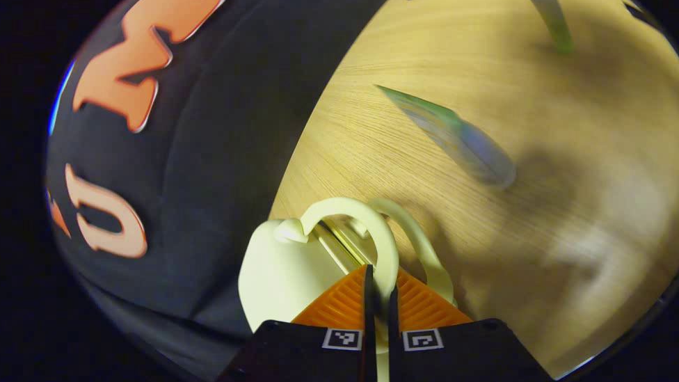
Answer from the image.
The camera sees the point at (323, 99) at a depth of 52.7 cm.
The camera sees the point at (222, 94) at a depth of 44.0 cm.
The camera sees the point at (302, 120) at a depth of 58.8 cm.
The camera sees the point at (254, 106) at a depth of 50.1 cm.
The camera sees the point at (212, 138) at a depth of 49.9 cm.
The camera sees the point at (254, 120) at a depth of 52.9 cm.
